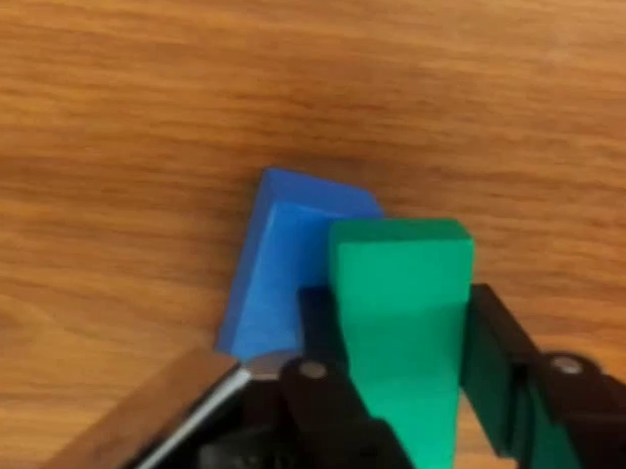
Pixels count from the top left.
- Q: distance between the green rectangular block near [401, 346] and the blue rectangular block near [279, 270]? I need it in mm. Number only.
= 34
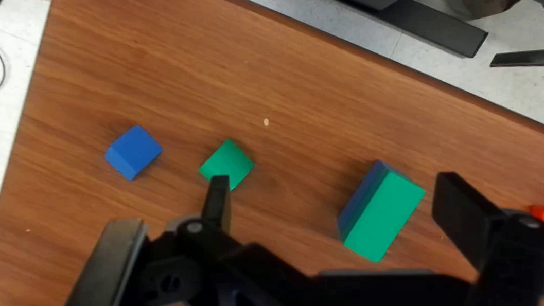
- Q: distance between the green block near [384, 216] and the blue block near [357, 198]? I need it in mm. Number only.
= 30
